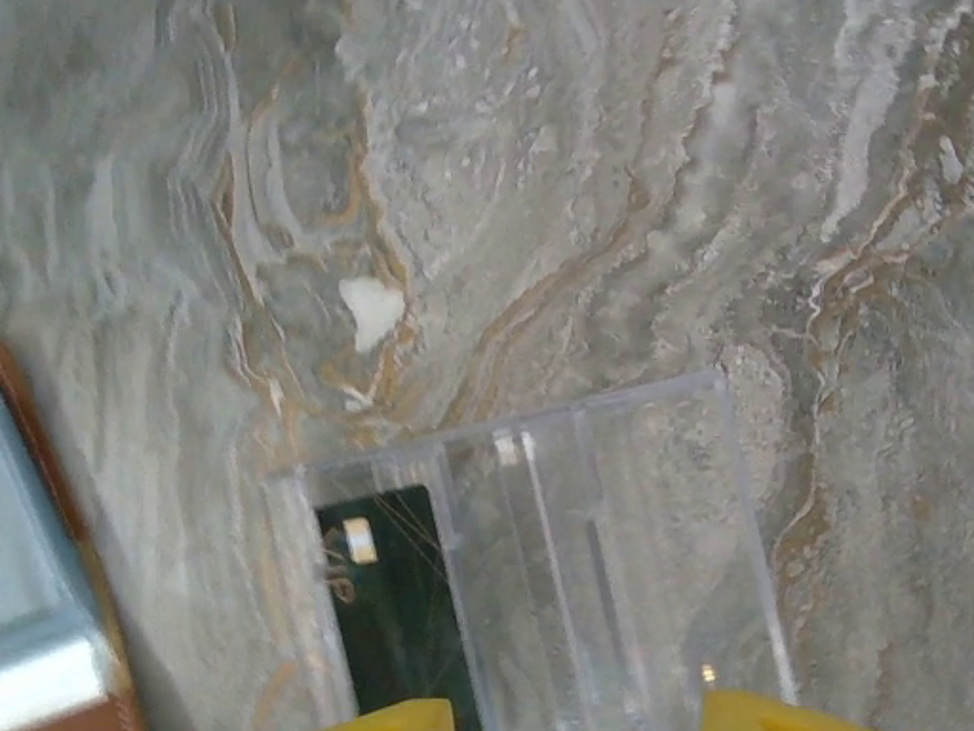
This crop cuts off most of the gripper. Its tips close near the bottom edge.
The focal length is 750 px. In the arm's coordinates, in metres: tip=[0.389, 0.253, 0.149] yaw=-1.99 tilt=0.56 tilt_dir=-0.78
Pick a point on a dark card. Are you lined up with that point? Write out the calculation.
Dark card: at (387, 575)
Spot straight below the gripper: (482, 602)
Error right in the picture ≈ -0.027 m
Error up in the picture ≈ 0.011 m
Picture right, in the arm's axes = (cos(yaw), sin(yaw)) = (cos(-1.99), sin(-1.99)) = (-0.407, -0.913)
Picture up, in the arm's axes = (-sin(yaw), cos(yaw)) = (0.913, -0.407)
Move = error right * picture right + error up * picture up = -0.027 * (-0.407, -0.913) + 0.011 * (0.913, -0.407) = (0.021, 0.020) m
Target = tip + move = (0.389, 0.253) + (0.021, 0.020) = (0.410, 0.273) m
Length of the move = sqrt(0.021^2 + 0.020^2) = 0.029 m
Lined up (within 0.02 m)? 0.029 >= 0.02, so no
